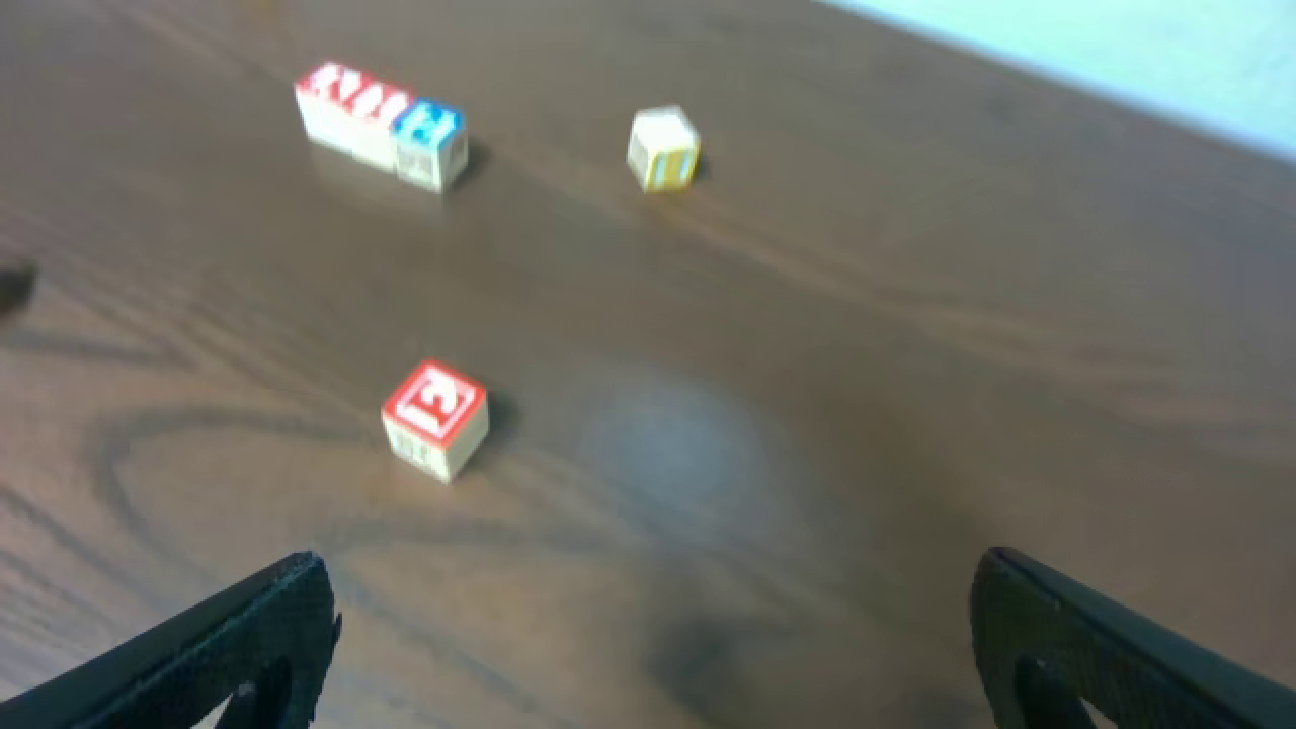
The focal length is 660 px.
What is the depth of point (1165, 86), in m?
0.554
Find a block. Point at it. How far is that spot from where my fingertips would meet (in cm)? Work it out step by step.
Where the fingertips would meet: pixel (640, 602), depth ≈ 9.5 cm
Block: pixel (434, 412), depth ≈ 25.3 cm
Ahead = object depth - fingertip depth = 25.3 - 9.5 = 15.8 cm
Right of the fingertips ≈ -8.0 cm
Down from the fingertips ≈ -1.5 cm
Total distance = sqrt(ahead^2 + right^2 + down^2) = sqrt(15.8^2 + (-8.0)^2 + (-1.5)^2) = 17.8 cm
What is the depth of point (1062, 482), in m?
0.315
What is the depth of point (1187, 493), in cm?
32.3
